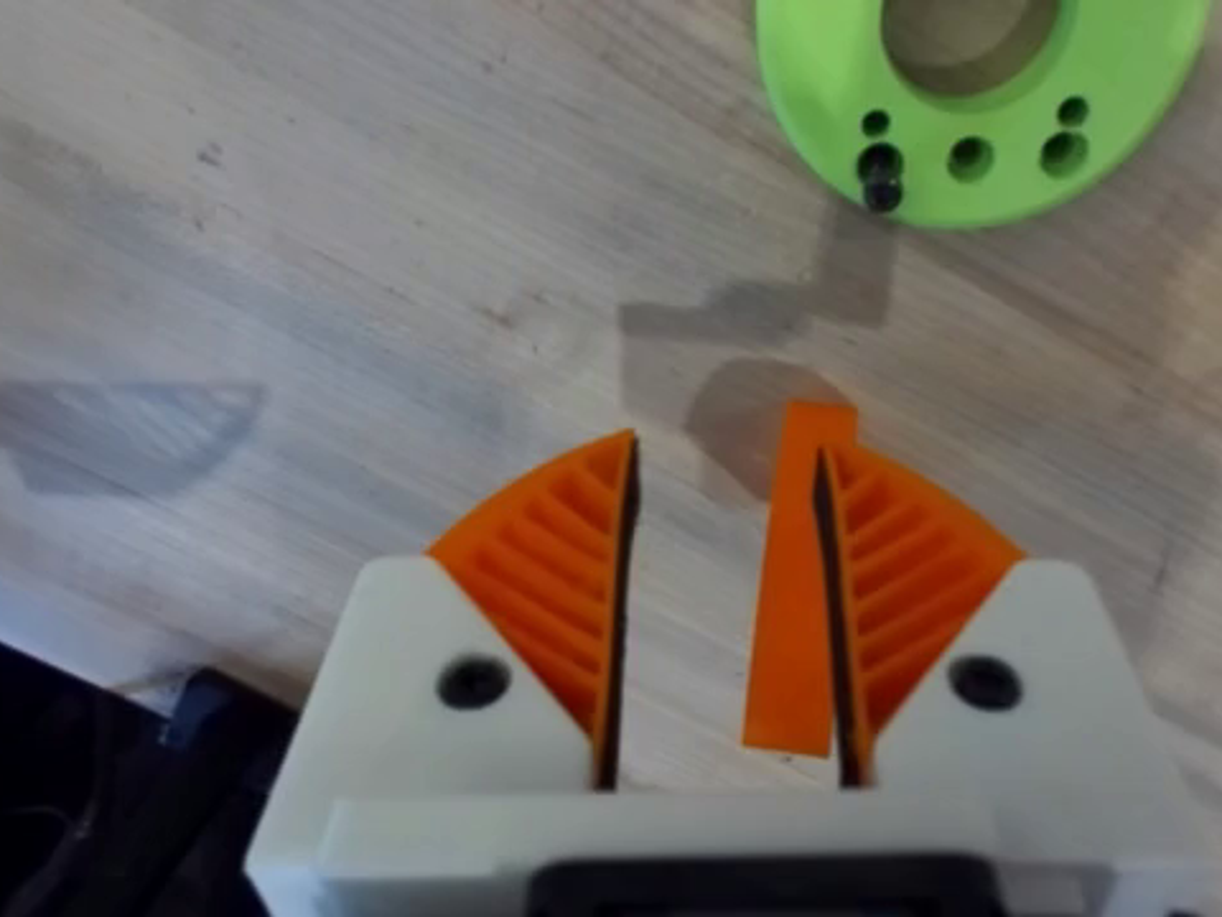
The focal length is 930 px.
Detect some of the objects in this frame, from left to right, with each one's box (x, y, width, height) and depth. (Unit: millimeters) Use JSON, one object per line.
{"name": "orange rectangular block", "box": [743, 402, 115, 355], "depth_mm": 204}
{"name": "green plastic disc", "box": [756, 0, 453, 229], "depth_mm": 192}

